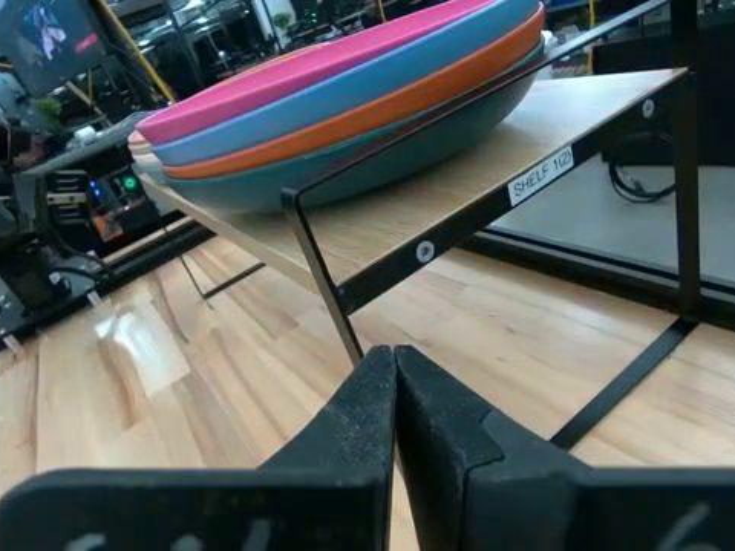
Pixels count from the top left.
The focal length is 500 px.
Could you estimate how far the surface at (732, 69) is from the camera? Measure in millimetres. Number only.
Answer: 2138
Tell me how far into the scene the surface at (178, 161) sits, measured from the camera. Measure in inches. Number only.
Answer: 8.0
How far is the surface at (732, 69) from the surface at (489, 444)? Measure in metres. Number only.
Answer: 2.730
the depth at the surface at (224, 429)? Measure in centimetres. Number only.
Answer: 35.5
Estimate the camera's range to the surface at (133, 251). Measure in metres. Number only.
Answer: 0.732
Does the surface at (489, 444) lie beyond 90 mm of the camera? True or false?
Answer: false
